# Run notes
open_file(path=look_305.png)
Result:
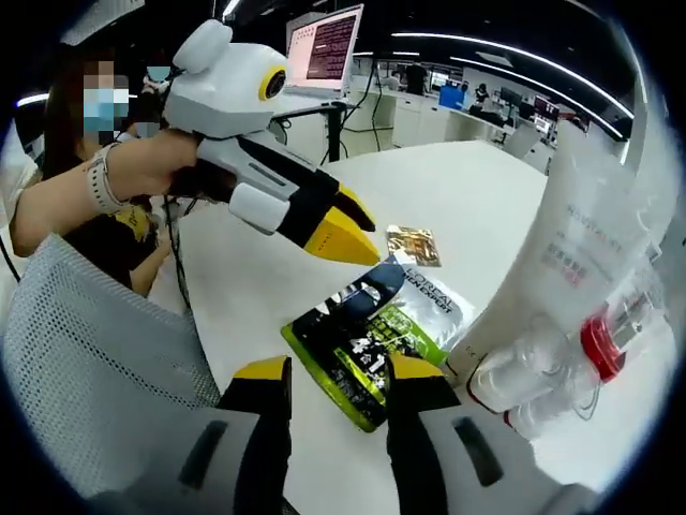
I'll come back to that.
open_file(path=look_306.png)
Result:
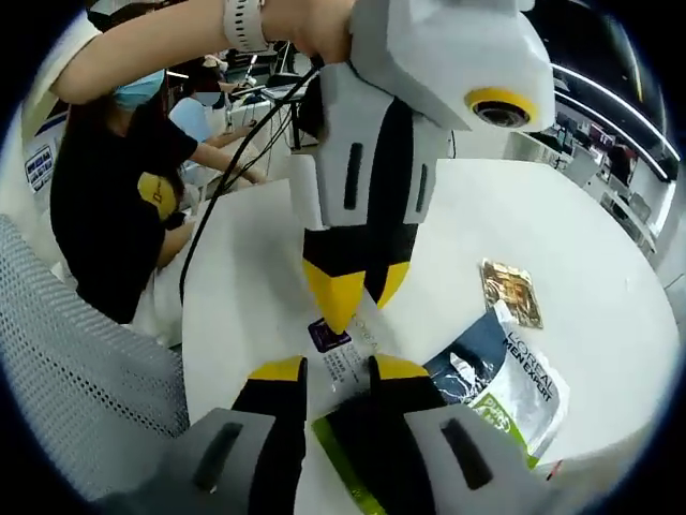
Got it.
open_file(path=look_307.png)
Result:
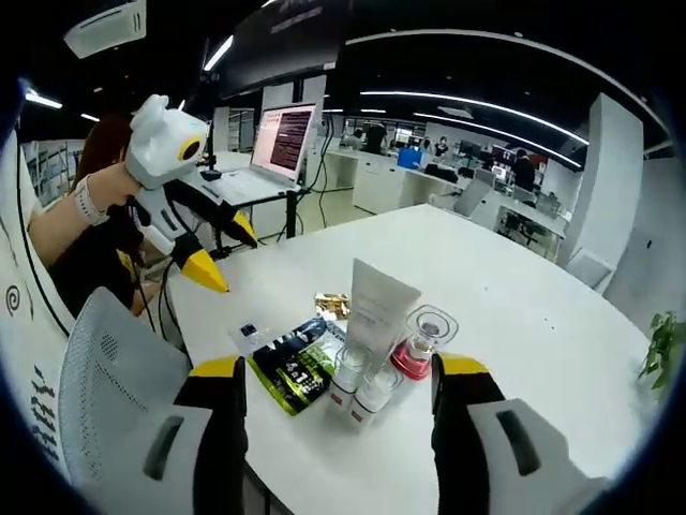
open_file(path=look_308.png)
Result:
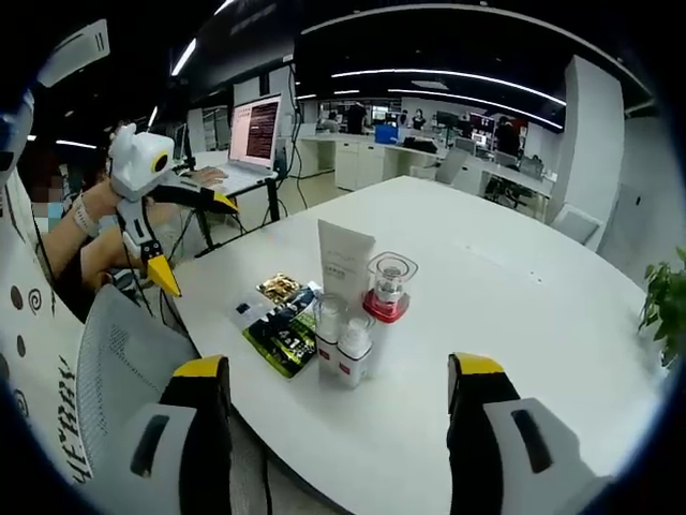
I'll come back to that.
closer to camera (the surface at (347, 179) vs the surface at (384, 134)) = surface at (384, 134)
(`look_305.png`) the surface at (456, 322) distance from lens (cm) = 19.0
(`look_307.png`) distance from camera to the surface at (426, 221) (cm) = 87.2
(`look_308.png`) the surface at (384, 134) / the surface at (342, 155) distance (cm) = 64.6
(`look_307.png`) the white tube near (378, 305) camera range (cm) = 17.4
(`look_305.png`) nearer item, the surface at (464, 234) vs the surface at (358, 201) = surface at (358, 201)
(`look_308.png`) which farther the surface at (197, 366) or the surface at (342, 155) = surface at (342, 155)
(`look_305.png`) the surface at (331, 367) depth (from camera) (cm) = 16.4
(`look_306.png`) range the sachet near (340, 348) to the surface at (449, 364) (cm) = 6.8
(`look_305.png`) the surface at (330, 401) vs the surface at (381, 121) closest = surface at (330, 401)
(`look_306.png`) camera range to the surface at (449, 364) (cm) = 11.5
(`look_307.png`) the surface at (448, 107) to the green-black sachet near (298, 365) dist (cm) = 594.4
